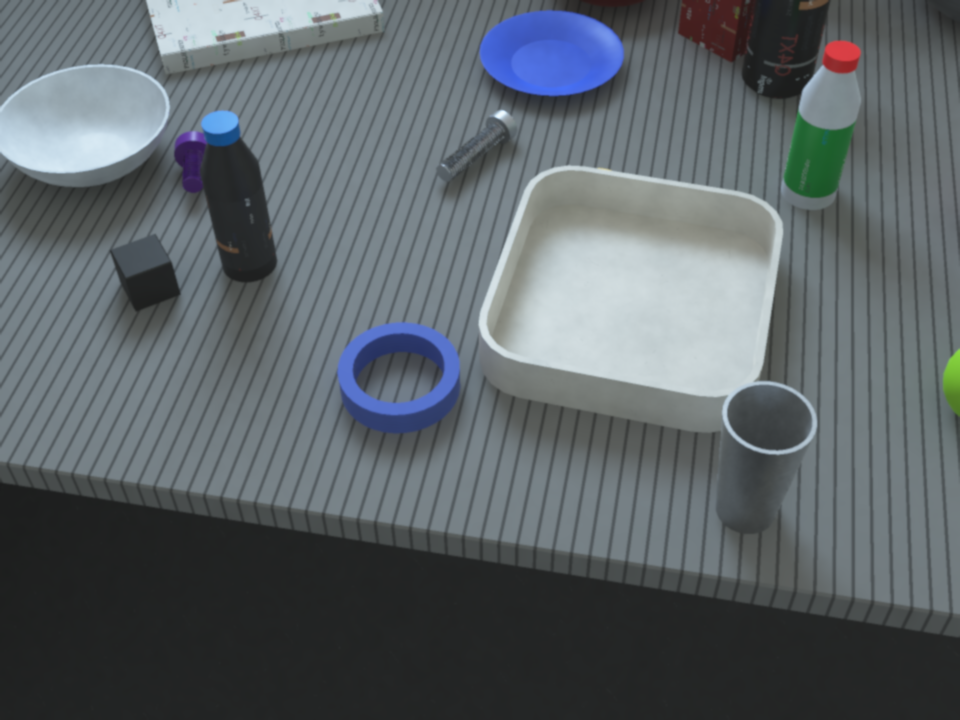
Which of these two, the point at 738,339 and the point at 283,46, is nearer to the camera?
the point at 738,339

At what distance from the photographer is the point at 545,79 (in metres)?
1.307

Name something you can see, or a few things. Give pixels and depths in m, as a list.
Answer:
- tray [631, 296]: 1.097 m
- plate [551, 53]: 1.337 m

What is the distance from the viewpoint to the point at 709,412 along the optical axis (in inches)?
38.59

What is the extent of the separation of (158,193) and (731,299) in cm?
55.6

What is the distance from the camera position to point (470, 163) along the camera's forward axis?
3.954 ft

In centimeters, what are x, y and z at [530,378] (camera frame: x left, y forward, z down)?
(-4.1, 100.4, 1.5)

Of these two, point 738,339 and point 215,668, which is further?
point 215,668

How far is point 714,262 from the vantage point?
3.688 feet

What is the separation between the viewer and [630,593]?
72.46 inches

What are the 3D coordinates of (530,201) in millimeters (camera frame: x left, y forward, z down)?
(-46, 1134, -145)

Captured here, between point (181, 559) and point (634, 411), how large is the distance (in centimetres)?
109.4

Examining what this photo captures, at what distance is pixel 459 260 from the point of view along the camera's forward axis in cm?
113.4

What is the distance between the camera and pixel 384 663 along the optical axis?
1.770 meters

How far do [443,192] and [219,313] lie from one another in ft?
0.825

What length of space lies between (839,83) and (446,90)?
0.418 meters

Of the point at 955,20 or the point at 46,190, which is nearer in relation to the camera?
the point at 46,190

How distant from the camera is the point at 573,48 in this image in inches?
52.87
